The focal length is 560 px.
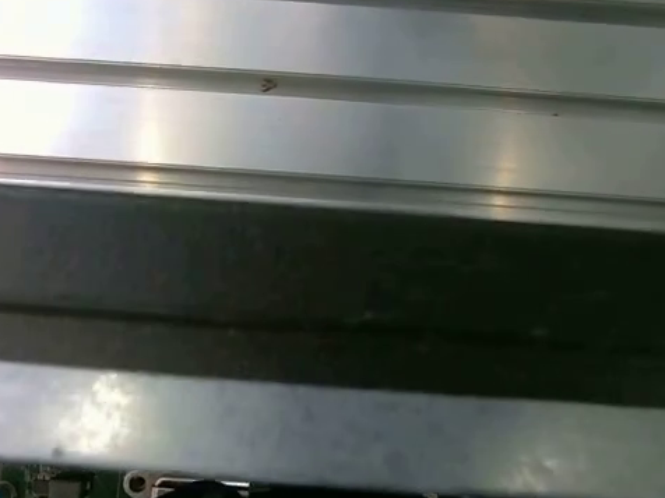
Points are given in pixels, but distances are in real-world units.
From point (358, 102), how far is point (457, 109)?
39mm

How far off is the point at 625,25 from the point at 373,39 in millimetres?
102

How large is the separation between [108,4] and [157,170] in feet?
0.23

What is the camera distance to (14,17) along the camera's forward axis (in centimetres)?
20.9

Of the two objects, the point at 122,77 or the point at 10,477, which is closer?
the point at 10,477

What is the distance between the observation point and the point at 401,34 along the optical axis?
0.725ft

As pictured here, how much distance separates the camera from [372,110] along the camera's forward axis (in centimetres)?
22.0

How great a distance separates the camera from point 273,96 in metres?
0.22

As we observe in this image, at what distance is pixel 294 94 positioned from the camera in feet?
0.73

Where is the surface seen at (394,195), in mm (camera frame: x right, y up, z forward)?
(24, 21, 219)

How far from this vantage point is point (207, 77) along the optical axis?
21.8cm

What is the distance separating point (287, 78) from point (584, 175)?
4.86 inches

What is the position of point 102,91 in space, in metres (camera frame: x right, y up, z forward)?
(-0.091, 0.063, 0.211)

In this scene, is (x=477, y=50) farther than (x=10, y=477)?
Yes

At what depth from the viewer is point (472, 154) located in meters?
0.22

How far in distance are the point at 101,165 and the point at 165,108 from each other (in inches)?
1.33

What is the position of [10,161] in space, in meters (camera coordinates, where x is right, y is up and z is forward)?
(-0.126, 0.034, 0.205)

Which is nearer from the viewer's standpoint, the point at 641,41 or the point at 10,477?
the point at 10,477

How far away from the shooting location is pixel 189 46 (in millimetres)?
214

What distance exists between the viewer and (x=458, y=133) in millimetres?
222

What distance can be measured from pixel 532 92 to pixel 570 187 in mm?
40
